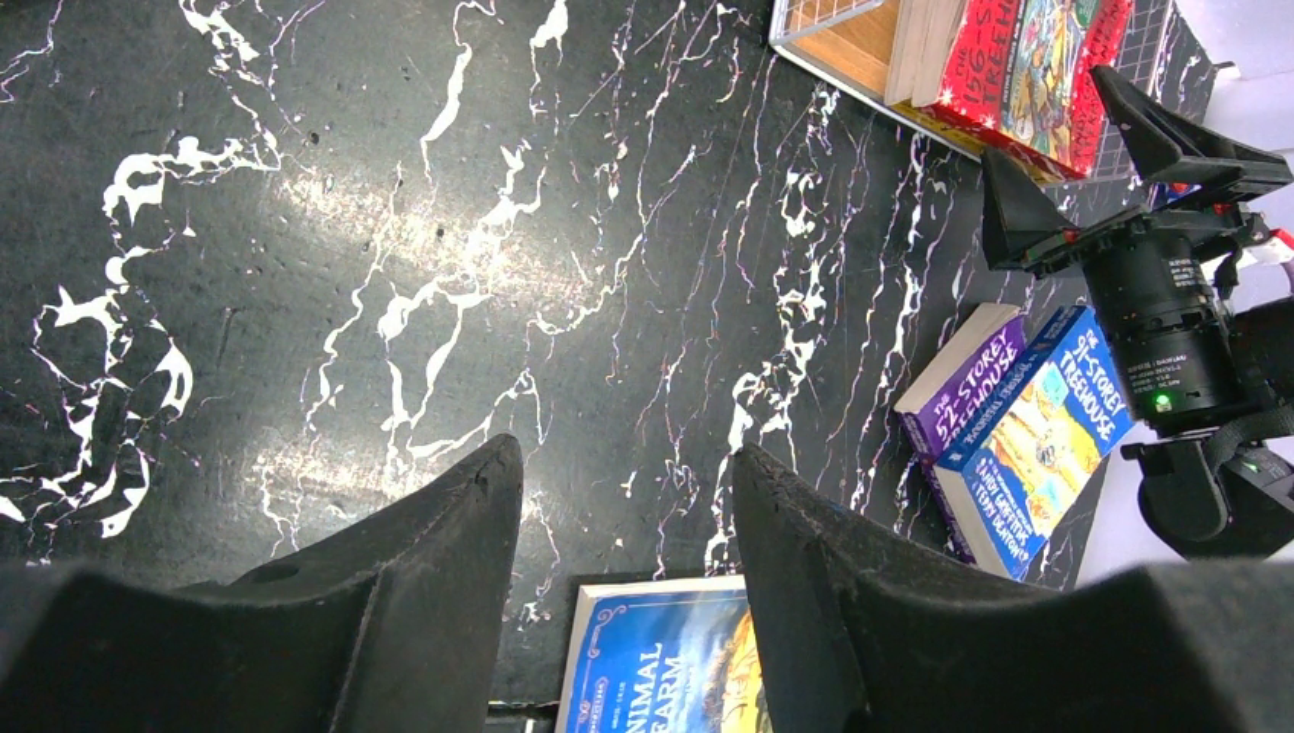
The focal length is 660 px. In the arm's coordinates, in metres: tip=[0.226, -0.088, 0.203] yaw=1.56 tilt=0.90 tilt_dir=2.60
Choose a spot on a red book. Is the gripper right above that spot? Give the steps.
Red book: at (1017, 90)
Where the gripper would land: (413, 365)
Error right in the image ≈ 0.383 m
Error up in the image ≈ 0.165 m
Image right, in the arm's axes = (cos(yaw), sin(yaw)) = (cos(1.56), sin(1.56)) = (0.011, 1.000)
Image up, in the arm's axes = (-sin(yaw), cos(yaw)) = (-1.000, 0.011)
Move = error right × image right + error up × image up = 0.383 × (0.011, 1.000) + 0.165 × (-1.000, 0.011) = (-0.161, 0.385) m
Target = tip + move = (0.226, -0.088) + (-0.161, 0.385) = (0.065, 0.297) m
Distance to move = √((-0.161)² + 0.385²) = 0.417 m
Lined up (within 0.02 m)? 0.417 ≥ 0.02, so no
